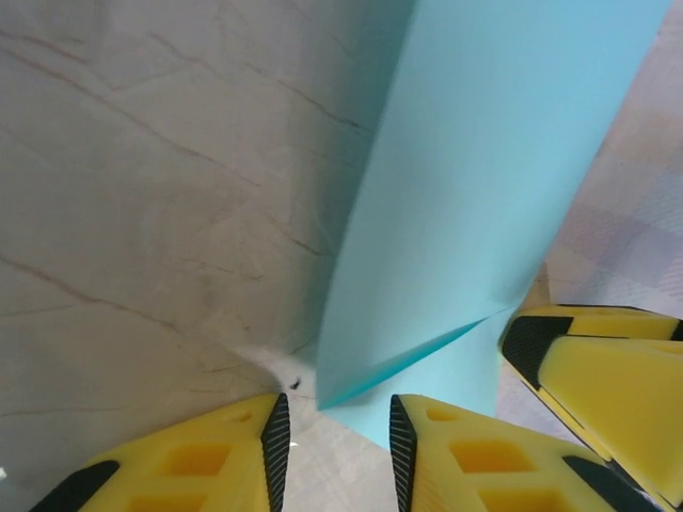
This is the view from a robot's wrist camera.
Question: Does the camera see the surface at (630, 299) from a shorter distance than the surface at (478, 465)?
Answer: no

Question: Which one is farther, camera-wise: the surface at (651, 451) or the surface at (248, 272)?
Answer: the surface at (651, 451)

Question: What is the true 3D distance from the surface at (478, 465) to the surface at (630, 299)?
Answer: 9.4 in

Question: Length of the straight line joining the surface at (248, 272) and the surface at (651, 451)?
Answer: 4.0 in

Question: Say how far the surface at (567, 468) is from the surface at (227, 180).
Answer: 2.6 in

